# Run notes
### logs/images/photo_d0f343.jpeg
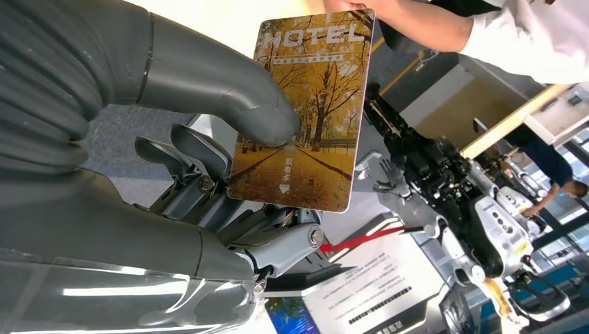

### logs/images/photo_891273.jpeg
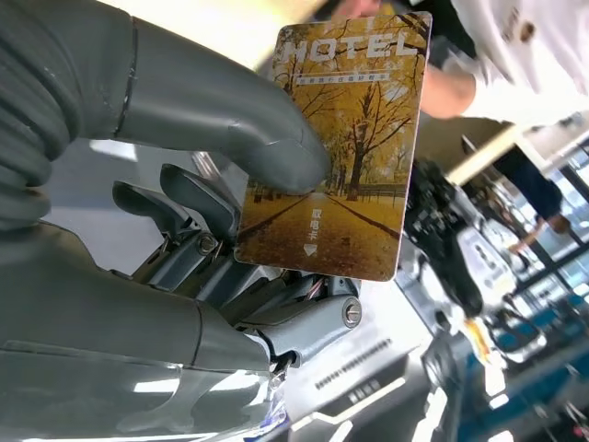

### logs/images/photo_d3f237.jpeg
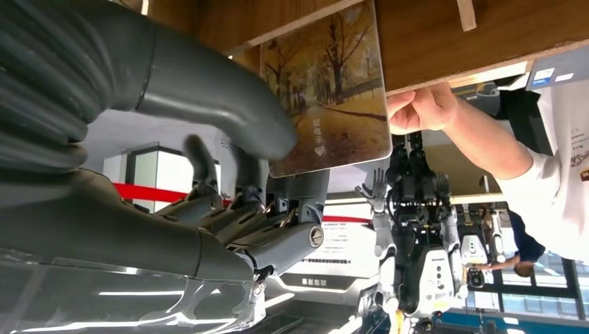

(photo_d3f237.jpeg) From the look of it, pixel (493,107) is 2.45 m from the camera.
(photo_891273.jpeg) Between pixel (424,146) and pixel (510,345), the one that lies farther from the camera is pixel (424,146).
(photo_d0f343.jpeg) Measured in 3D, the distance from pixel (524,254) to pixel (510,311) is 0.32 m.
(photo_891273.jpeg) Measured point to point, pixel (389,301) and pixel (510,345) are 5.62 m apart.
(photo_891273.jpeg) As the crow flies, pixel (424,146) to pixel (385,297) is 4.92 m.
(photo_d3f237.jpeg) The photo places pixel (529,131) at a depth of 0.91 m.
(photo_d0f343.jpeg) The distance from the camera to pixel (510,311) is 1.58 m.
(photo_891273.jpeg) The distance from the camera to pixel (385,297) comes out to 7.35 m.
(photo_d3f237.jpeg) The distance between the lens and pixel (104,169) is 3.74 m.
